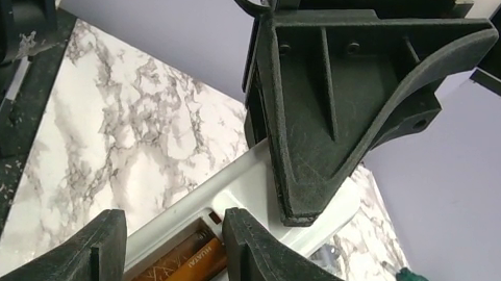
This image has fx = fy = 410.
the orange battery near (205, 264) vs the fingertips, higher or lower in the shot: Lower.
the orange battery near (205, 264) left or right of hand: Right.
